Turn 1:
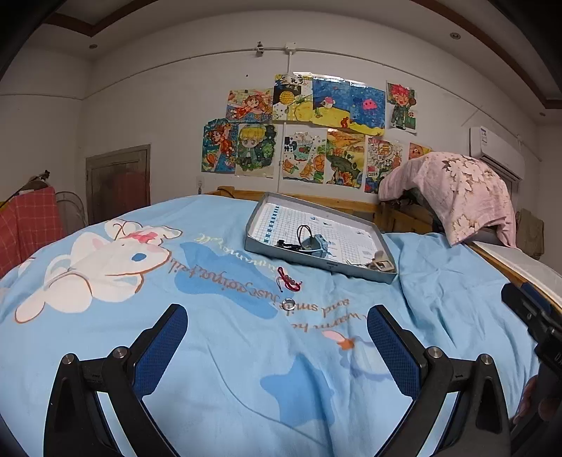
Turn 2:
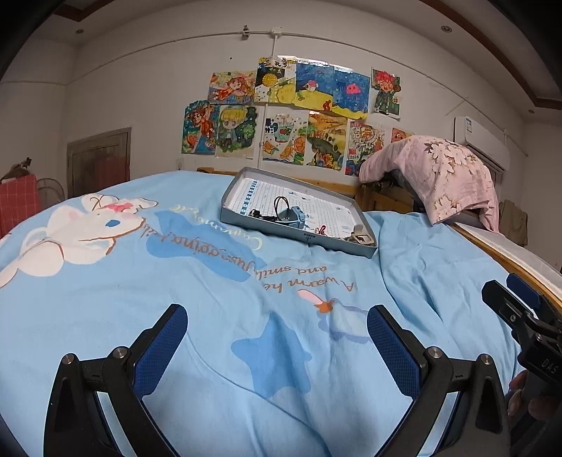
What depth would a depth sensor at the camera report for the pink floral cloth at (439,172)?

About 58.2 cm.

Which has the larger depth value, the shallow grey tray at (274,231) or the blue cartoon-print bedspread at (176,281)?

The shallow grey tray.

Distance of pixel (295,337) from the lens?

About 19.7 cm.

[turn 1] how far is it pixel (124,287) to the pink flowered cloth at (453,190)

About 93.4 cm.

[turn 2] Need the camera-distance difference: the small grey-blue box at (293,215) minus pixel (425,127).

About -70.3 cm.

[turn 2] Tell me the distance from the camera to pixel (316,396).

About 14.0 cm.

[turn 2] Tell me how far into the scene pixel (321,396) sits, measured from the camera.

About 14.0 cm.

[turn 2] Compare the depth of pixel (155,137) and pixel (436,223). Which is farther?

Pixel (155,137).

